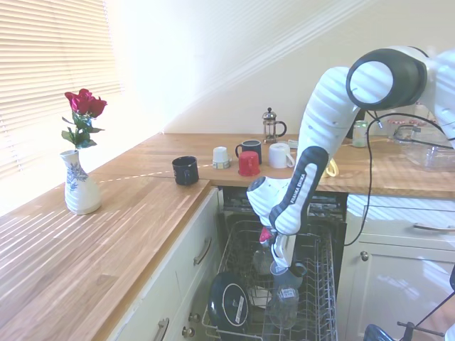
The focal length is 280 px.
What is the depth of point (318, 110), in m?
0.610
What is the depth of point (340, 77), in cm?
57.8
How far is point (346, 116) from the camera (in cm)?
60.3
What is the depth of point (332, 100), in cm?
58.8
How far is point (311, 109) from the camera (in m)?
0.624
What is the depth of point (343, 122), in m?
0.611
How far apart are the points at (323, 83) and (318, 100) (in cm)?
3.6
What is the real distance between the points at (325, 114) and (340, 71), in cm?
9.2
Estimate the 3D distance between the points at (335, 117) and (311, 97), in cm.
6.9
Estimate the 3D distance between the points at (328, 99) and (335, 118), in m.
0.043
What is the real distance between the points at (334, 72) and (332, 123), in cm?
10.4
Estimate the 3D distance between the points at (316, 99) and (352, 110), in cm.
7.7
